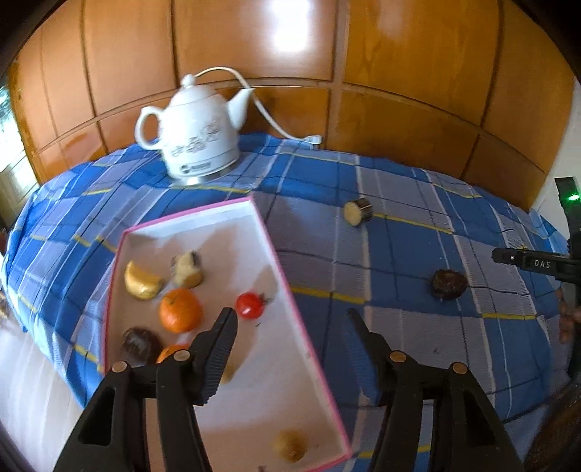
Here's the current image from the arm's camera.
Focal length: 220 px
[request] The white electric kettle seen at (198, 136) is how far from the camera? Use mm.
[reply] 306
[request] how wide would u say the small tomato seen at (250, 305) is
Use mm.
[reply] 27
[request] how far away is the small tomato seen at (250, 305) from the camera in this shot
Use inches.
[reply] 7.5
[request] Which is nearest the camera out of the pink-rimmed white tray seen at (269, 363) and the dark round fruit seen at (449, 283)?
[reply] pink-rimmed white tray
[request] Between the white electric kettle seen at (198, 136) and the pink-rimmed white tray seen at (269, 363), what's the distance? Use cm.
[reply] 33.8
